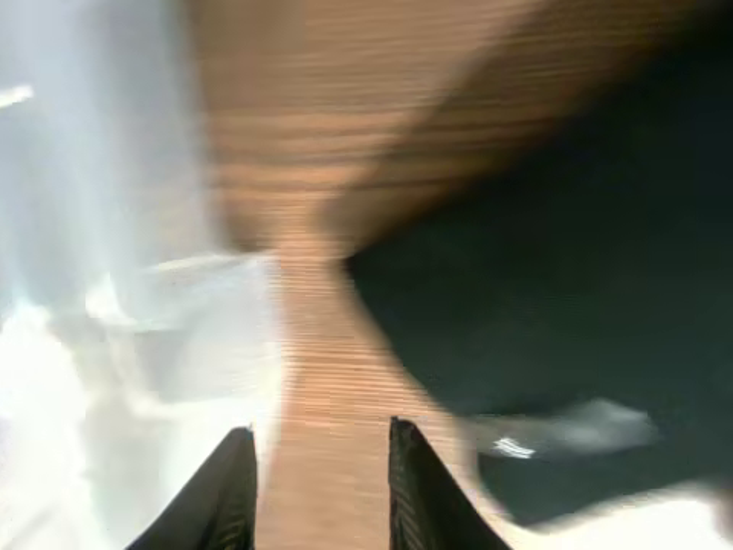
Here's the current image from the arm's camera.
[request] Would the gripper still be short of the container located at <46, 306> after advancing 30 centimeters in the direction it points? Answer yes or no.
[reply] no
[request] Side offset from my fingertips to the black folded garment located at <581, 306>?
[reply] 10.3 centimeters to the right, more or less.
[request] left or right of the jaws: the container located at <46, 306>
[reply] For the container located at <46, 306>, it's left.
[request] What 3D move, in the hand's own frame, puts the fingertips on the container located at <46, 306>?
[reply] The gripper should go 12.4 centimeters to the left, 4.3 centimeters down and 13.8 centimeters forward.
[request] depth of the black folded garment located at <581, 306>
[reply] 18.2 centimeters from the camera.
